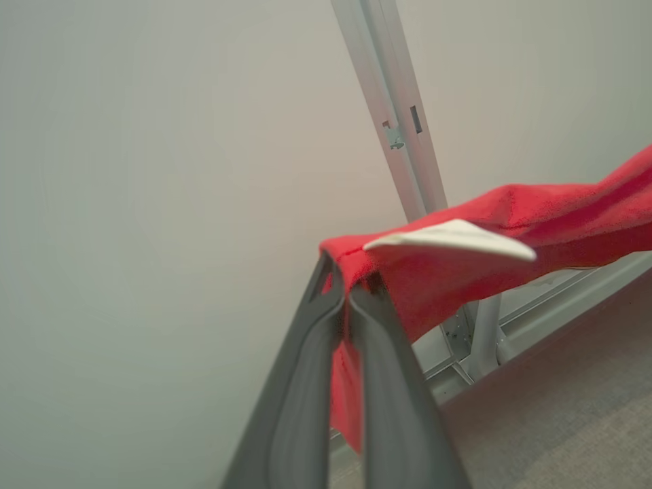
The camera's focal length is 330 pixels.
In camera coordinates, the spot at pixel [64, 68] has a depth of 244 mm.
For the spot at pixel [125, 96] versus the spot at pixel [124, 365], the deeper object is the spot at pixel [124, 365].
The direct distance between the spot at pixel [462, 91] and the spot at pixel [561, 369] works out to 335 mm.
